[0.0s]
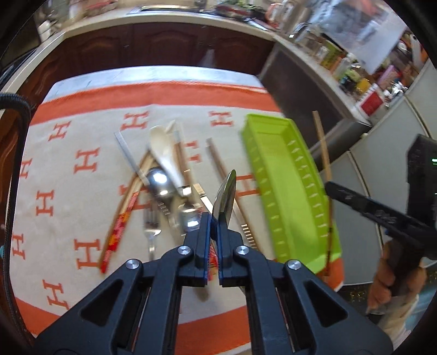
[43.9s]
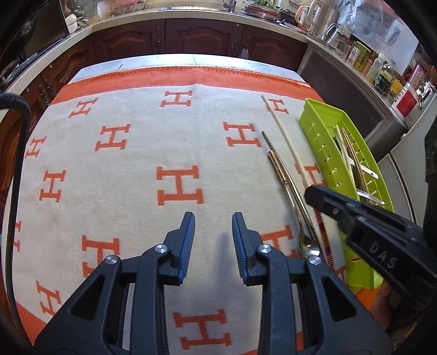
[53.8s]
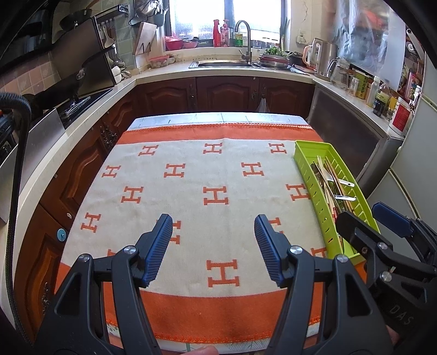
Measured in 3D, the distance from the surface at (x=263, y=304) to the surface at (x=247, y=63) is 134.7 cm.
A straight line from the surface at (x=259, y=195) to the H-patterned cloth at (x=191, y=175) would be 15.1 cm long.
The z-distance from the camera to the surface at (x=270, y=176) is 35.7 cm.
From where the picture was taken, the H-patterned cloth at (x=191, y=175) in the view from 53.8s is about 36.4 cm away.
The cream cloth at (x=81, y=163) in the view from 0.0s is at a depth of 21.8 cm.
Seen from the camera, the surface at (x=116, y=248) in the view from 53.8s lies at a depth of 23.6 cm.
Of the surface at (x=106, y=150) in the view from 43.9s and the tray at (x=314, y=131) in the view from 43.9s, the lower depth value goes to the surface at (x=106, y=150) in the view from 43.9s.
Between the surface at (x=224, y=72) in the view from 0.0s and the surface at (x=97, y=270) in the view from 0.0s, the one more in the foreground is the surface at (x=97, y=270) in the view from 0.0s.
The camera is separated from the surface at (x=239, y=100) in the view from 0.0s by 39.8 cm.
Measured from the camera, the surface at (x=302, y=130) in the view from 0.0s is 68.1 cm away.
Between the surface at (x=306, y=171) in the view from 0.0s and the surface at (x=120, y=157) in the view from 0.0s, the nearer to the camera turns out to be the surface at (x=120, y=157) in the view from 0.0s.
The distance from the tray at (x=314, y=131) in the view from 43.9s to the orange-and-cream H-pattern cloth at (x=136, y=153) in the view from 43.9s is 25.4 cm.
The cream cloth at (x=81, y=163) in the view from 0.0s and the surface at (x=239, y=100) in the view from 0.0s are 37.7 cm apart.
